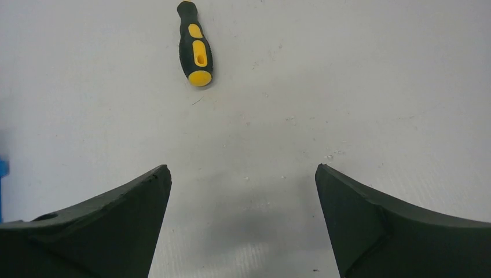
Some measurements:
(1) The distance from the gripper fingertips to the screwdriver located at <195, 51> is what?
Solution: 13.1 centimetres
